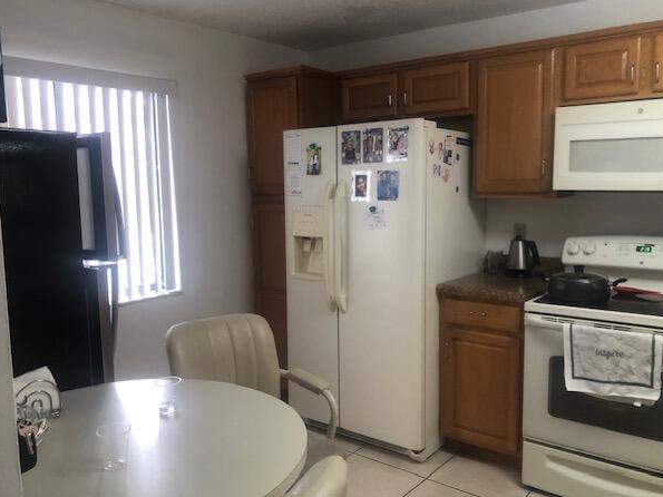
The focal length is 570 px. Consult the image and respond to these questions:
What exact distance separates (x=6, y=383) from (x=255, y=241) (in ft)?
10.5

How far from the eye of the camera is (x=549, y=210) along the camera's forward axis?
3.18 meters

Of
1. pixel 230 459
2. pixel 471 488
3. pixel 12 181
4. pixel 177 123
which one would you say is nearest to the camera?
pixel 230 459

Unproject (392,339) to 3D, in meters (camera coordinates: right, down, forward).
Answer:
(0.31, 0.46, 2.89)

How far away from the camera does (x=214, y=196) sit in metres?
3.58

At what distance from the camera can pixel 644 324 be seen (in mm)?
2288

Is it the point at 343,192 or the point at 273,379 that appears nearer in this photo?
the point at 273,379

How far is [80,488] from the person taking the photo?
1.29 m

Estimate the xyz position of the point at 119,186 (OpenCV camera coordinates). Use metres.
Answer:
(-1.14, -0.33, 3.06)

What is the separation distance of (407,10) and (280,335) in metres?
2.10

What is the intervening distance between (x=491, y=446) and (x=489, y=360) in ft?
1.45

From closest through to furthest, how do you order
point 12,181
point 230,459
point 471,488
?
point 230,459 → point 12,181 → point 471,488

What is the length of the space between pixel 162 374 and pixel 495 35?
2792 mm

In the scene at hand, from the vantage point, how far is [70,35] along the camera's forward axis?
2.83m

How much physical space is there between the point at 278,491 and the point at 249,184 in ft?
8.75

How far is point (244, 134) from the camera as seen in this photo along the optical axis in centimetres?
371

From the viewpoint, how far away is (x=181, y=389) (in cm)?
190

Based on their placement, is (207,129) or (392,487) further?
(207,129)

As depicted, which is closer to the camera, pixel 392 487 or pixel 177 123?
pixel 392 487

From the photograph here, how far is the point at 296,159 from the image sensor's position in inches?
124

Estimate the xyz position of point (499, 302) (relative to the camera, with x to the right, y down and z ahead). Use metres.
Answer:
(0.81, 0.26, 2.74)

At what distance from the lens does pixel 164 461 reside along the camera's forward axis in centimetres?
142

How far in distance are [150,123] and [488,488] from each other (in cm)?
260
